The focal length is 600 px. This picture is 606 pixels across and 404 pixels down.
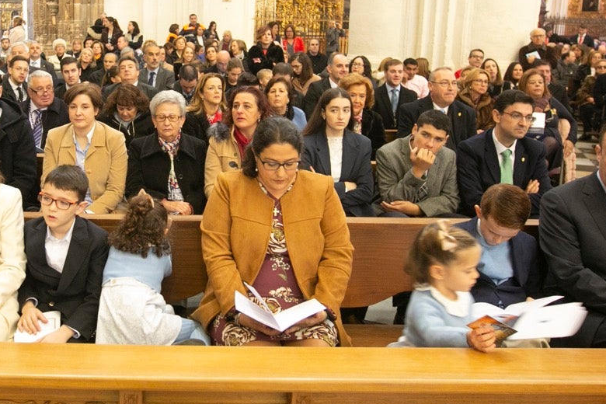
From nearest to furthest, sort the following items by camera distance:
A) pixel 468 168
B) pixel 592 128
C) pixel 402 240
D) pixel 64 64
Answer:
pixel 402 240 < pixel 468 168 < pixel 64 64 < pixel 592 128

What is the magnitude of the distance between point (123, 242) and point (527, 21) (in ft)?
22.9

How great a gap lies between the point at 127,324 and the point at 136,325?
4 cm

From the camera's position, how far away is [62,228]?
2.62 metres

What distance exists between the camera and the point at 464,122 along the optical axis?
5271 mm

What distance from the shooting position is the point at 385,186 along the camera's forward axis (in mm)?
4383

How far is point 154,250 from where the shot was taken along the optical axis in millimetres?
2731

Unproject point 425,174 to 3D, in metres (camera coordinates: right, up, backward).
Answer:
(0.77, 0.20, -4.23)

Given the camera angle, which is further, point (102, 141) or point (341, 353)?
point (102, 141)

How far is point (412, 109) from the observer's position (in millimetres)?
5595

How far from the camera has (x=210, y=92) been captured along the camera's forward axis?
15.2 ft

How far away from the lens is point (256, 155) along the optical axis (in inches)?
107

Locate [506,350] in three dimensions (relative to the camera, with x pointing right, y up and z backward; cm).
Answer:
(58, -43, -203)

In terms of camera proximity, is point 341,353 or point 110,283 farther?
point 110,283

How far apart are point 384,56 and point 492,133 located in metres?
4.58

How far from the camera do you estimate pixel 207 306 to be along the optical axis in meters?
2.88

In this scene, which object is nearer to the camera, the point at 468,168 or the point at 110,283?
the point at 110,283

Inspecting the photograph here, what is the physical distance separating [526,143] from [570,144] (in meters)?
1.37

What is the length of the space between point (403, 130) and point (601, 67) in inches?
206

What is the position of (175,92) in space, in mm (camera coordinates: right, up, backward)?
(-867, 739, -3966)

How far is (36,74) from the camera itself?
14.5 ft

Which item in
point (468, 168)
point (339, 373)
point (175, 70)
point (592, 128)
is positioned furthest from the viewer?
point (592, 128)

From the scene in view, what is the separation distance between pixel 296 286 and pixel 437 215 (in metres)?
1.55
